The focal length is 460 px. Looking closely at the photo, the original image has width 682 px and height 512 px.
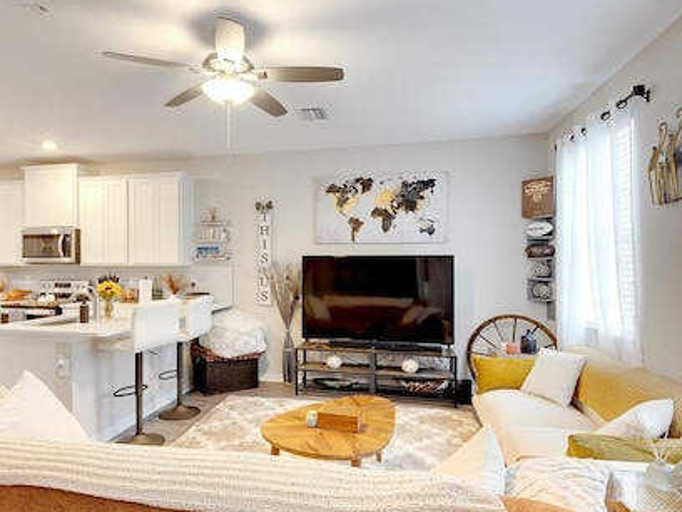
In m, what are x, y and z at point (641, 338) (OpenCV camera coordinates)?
(1.72, 0.48, 2.85)

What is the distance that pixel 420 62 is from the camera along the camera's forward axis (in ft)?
9.50

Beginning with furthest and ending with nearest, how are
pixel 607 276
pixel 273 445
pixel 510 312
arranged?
pixel 510 312, pixel 607 276, pixel 273 445

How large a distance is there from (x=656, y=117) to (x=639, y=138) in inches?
6.4

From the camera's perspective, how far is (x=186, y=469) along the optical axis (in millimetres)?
921

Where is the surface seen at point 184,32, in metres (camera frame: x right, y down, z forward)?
(-0.83, -1.18, 2.33)

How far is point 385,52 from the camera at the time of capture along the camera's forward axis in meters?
2.74

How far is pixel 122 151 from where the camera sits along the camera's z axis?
4818 millimetres

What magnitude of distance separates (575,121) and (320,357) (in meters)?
3.26

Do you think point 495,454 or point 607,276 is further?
point 607,276

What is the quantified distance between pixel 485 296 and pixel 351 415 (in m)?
2.67

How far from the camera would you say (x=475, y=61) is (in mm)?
2915

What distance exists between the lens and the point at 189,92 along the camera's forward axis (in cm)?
254

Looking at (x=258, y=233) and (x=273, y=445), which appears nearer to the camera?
(x=273, y=445)

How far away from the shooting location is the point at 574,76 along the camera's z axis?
3.26 meters

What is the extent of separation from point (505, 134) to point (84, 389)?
434 centimetres

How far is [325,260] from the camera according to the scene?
4.75 meters

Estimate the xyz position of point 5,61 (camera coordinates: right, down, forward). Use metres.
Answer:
(-2.04, -1.19, 2.57)

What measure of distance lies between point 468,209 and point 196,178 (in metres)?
3.06

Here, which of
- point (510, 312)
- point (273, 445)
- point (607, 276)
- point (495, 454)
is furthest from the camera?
point (510, 312)

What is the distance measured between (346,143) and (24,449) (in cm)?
420

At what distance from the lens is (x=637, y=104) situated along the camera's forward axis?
2912mm

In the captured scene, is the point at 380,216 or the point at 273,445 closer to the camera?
the point at 273,445
